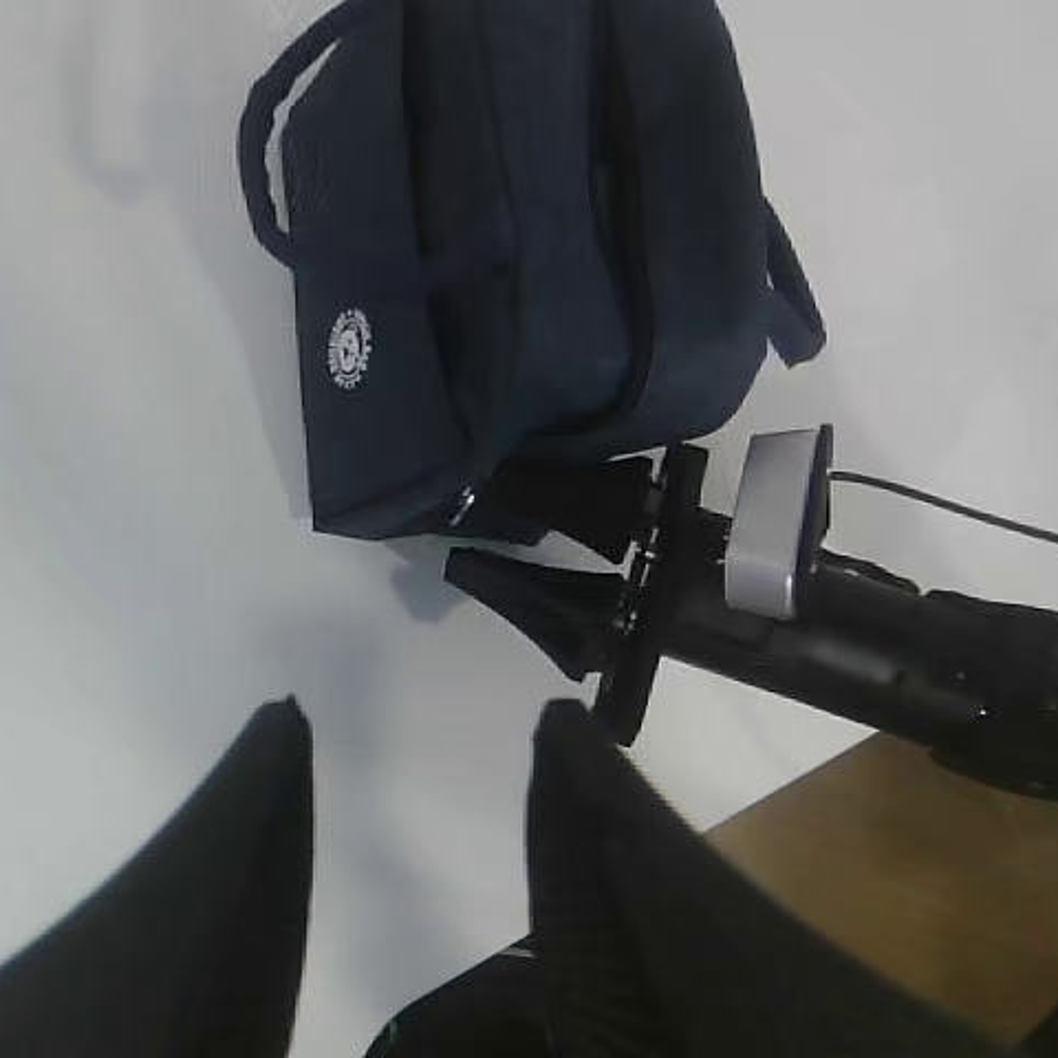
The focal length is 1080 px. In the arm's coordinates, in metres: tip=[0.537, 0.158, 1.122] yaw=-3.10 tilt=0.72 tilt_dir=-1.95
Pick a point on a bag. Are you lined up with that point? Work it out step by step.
Bag: pixel (538, 252)
Going straight down, the gripper lands at: (115, 792)
Error right in the picture ~ 0.082 m
Error up in the picture ~ 0.148 m
Picture right, in the arm's axes = (cos(yaw), sin(yaw)) = (cos(-3.10), sin(-3.10)) = (-0.999, -0.042)
Picture up, in the arm's axes = (-sin(yaw), cos(yaw)) = (0.042, -0.999)
Move = error right * picture right + error up * picture up = 0.082 * (-0.999, -0.042) + 0.148 * (0.042, -0.999) = (-0.076, -0.151) m
Goal = tip + move = (0.537, 0.158) + (-0.076, -0.151) = (0.461, 0.007) m
Distance to move = sqrt((-0.076)**2 + (-0.151)**2) = 0.169 m
Lined up (within 0.02 m)? 0.169 >= 0.02, so no
